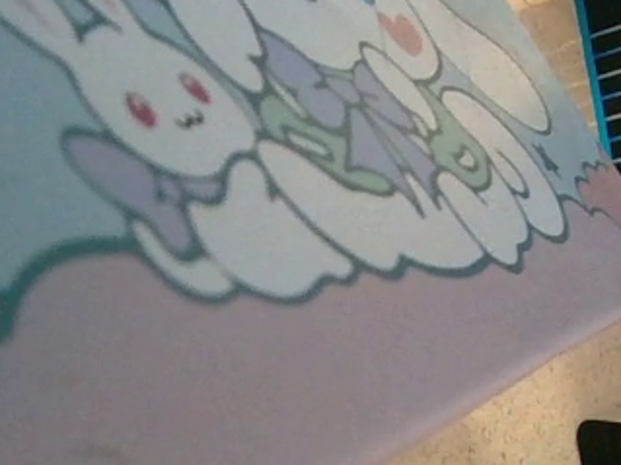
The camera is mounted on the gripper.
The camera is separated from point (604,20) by 688 mm.
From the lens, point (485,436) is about 330 mm away.
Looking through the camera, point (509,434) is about 353 mm away.
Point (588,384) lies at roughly 469 mm from the camera.
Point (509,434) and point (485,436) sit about 28 mm from each other.
